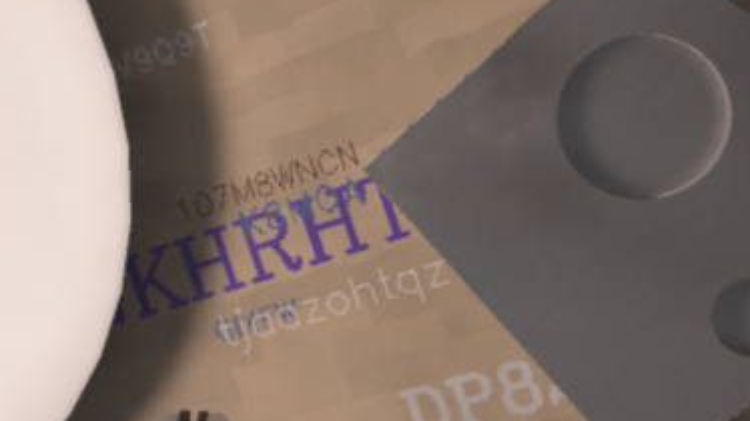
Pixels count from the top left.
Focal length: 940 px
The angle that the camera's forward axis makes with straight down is 12°.
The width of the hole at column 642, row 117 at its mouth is 4 cm.
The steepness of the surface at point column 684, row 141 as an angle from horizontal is 0°.
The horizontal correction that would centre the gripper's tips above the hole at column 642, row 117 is 8 cm.
